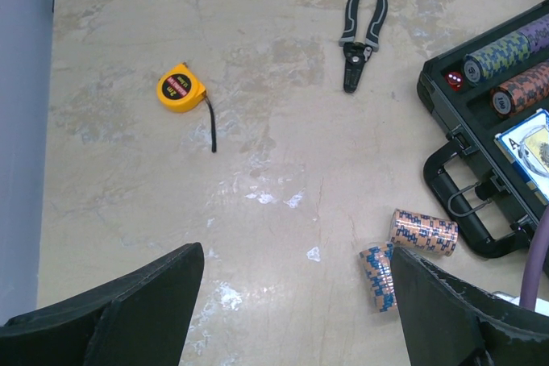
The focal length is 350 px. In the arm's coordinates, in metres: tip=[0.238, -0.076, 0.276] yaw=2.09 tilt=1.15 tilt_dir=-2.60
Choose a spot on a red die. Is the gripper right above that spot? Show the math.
Red die: pixel (453, 79)
Going straight down, the gripper lands at: (319, 286)
Gap right in the image: about 0.164 m
Gap up in the image: about 0.237 m
Image right, in the arm's axes = (cos(yaw), sin(yaw)) = (cos(2.09), sin(2.09)) = (-0.496, 0.868)
Image up, in the arm's axes = (-sin(yaw), cos(yaw)) = (-0.868, -0.496)
Move = gap right * image right + gap up * image up = 0.164 * (-0.496, 0.868) + 0.237 * (-0.868, -0.496) = (-0.287, 0.025) m
Goal = tip + move = (0.238, -0.076) + (-0.287, 0.025) = (-0.049, -0.051) m
Length of the move = sqrt((-0.287)^2 + 0.025^2) = 0.288 m
Lined up (within 0.02 m)? 0.288 >= 0.02, so no
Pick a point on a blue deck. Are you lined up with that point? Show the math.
Blue deck: pixel (542, 151)
Going straight down, the gripper lands at: (319, 286)
Gap right in the image: about 0.239 m
Gap up in the image: about 0.133 m
Image right, in the arm's axes = (cos(yaw), sin(yaw)) = (cos(2.09), sin(2.09)) = (-0.496, 0.868)
Image up, in the arm's axes = (-sin(yaw), cos(yaw)) = (-0.868, -0.496)
Move = gap right * image right + gap up * image up = 0.239 * (-0.496, 0.868) + 0.133 * (-0.868, -0.496) = (-0.234, 0.141) m
Goal = tip + move = (0.238, -0.076) + (-0.234, 0.141) = (0.004, 0.065) m
Length of the move = sqrt((-0.234)^2 + 0.141^2) = 0.273 m
Lined up (within 0.02 m)? 0.273 >= 0.02, so no
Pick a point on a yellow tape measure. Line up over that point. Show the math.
Yellow tape measure: pixel (181, 86)
Going straight down, the gripper lands at: (319, 286)
Gap right in the image: about -0.182 m
Gap up in the image: about 0.255 m
Image right, in the arm's axes = (cos(yaw), sin(yaw)) = (cos(2.09), sin(2.09)) = (-0.496, 0.868)
Image up, in the arm's axes = (-sin(yaw), cos(yaw)) = (-0.868, -0.496)
Move = gap right * image right + gap up * image up = -0.182 * (-0.496, 0.868) + 0.255 * (-0.868, -0.496) = (-0.131, -0.284) m
Goal = tip + move = (0.238, -0.076) + (-0.131, -0.284) = (0.107, -0.360) m
Length of the move = sqrt((-0.131)^2 + (-0.284)^2) = 0.313 m
Lined up before the move (within 0.02 m)? 0.313 >= 0.02, so no
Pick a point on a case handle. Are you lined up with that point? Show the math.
Case handle: pixel (459, 210)
Going straight down, the gripper lands at: (319, 286)
Gap right in the image: about 0.162 m
Gap up in the image: about 0.081 m
Image right, in the arm's axes = (cos(yaw), sin(yaw)) = (cos(2.09), sin(2.09)) = (-0.496, 0.868)
Image up, in the arm's axes = (-sin(yaw), cos(yaw)) = (-0.868, -0.496)
Move = gap right * image right + gap up * image up = 0.162 * (-0.496, 0.868) + 0.081 * (-0.868, -0.496) = (-0.151, 0.100) m
Goal = tip + move = (0.238, -0.076) + (-0.151, 0.100) = (0.087, 0.024) m
Length of the move = sqrt((-0.151)^2 + 0.100^2) = 0.181 m
Lined up (within 0.02 m)? 0.181 >= 0.02, so no
